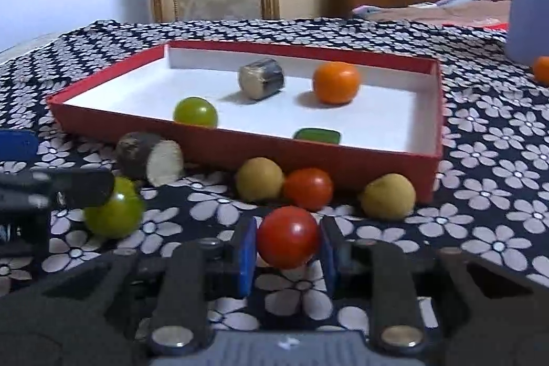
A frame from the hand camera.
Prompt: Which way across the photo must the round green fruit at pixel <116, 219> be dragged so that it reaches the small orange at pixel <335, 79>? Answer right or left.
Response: right

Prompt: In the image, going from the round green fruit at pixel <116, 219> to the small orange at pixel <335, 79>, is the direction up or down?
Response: up

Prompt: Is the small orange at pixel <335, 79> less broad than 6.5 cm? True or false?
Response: true

